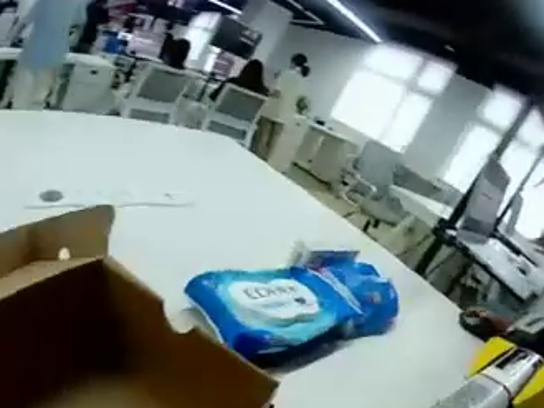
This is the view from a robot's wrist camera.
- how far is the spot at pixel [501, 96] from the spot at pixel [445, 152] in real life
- about 108.5 cm
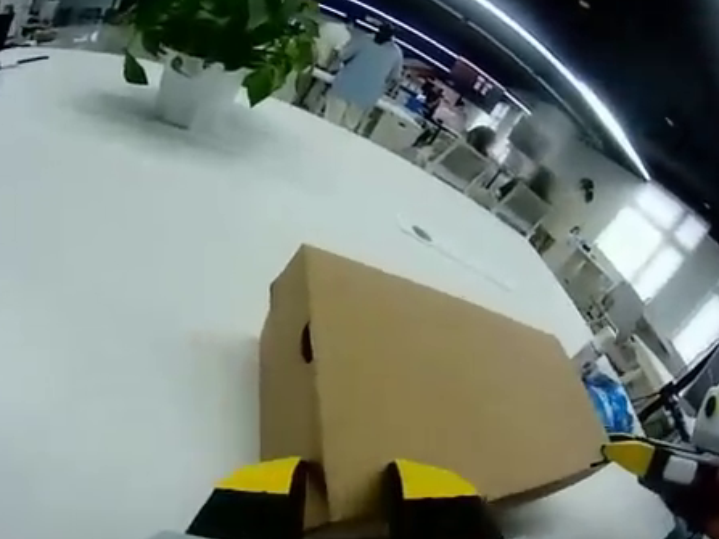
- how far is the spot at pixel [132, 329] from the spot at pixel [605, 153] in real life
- about 602.9 cm
